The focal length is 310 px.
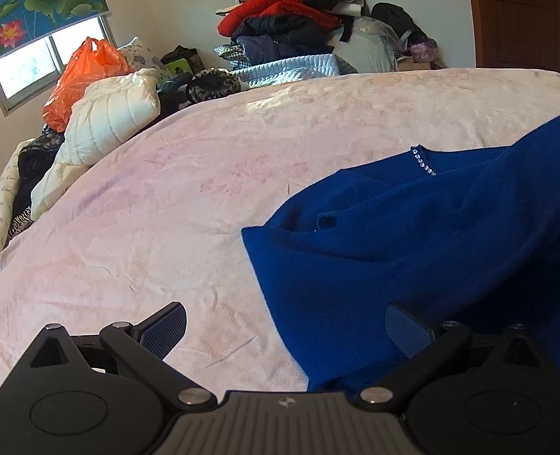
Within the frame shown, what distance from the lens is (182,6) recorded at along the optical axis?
2.099 metres

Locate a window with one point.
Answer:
(42, 63)

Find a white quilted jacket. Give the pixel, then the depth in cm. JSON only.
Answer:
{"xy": [104, 125], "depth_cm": 66.3}

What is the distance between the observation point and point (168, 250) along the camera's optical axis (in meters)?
0.309

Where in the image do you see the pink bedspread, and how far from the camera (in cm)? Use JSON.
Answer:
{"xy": [191, 212], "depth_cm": 35.1}

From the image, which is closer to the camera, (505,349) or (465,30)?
(505,349)

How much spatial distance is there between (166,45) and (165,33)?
0.128m

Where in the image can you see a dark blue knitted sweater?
(414, 245)

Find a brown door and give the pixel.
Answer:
[522,13]

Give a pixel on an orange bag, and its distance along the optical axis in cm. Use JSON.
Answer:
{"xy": [79, 79], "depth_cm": 81.1}

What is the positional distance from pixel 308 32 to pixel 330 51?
0.657 ft

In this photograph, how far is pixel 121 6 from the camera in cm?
193.1

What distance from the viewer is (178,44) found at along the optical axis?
7.785 ft

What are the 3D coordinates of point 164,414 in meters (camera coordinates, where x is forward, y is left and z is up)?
(0.053, 0.024, -0.039)

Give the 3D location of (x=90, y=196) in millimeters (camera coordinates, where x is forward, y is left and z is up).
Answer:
(490, 348, 57)

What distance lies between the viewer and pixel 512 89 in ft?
1.337

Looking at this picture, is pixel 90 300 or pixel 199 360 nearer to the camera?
pixel 199 360

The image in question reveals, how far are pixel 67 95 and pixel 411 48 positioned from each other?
185.7 cm

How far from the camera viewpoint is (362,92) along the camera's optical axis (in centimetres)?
51.9

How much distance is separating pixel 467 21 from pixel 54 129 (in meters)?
2.464

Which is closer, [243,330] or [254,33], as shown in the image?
[243,330]

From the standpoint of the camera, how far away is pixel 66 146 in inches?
26.51

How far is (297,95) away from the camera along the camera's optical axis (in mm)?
588
